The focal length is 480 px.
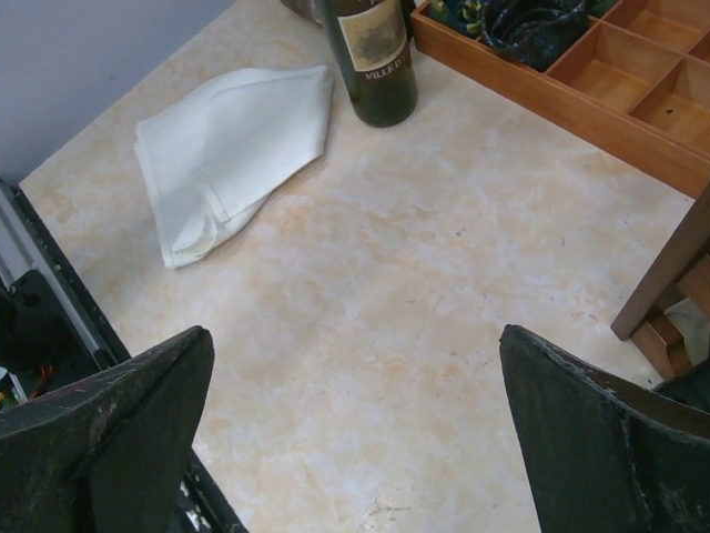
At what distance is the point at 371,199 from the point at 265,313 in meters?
0.15

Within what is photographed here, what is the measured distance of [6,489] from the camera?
63 mm

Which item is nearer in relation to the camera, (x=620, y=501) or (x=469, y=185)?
(x=620, y=501)

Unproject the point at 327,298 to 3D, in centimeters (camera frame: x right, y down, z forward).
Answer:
(-2.5, 3.0, 45.7)

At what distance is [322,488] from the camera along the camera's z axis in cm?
38.6

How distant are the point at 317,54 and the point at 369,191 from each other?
0.23 meters

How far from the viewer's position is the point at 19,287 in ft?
1.81

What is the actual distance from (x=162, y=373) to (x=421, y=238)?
36.6 centimetres

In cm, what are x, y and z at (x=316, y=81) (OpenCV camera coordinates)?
(-4.3, -20.9, 54.5)

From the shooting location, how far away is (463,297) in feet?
1.38

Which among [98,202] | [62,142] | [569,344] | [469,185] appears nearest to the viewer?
[569,344]

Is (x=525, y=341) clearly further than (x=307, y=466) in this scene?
No

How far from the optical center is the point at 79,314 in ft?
1.72

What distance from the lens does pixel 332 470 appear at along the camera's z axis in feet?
1.28

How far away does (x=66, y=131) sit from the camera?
0.69 meters

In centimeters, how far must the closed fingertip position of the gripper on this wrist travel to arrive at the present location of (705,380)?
18.1

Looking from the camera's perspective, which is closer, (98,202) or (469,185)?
(469,185)

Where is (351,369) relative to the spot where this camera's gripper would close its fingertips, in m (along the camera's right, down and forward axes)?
(-0.004, 0.069, 0.273)

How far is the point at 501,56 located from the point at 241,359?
384 millimetres

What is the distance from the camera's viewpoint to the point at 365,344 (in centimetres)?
42.8

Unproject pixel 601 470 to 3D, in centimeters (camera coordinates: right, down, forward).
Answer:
(4.5, 3.7, 8.6)

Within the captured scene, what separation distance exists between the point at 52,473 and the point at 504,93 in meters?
0.52

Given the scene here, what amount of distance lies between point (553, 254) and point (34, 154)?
27.49 inches

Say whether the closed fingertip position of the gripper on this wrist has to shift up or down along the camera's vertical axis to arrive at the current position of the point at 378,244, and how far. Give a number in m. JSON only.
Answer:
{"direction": "up", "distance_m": 0.042}

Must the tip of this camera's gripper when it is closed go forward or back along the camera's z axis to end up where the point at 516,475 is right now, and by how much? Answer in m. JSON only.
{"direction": "forward", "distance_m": 0.204}

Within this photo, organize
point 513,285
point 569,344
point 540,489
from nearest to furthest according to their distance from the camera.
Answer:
point 540,489 < point 569,344 < point 513,285

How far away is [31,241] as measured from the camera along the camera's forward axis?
59.3cm
